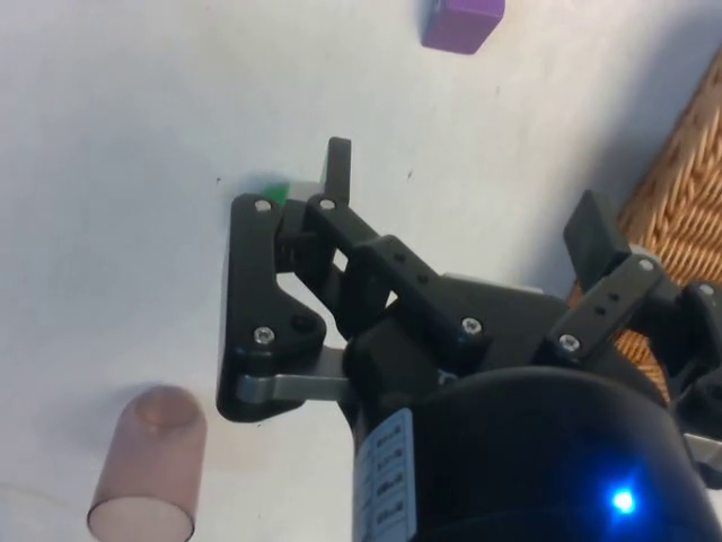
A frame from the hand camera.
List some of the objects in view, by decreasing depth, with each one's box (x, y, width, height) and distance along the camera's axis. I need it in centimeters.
green object: [262, 184, 28, 22], 39.0 cm
brown wicker basket: [618, 51, 104, 342], 35.8 cm

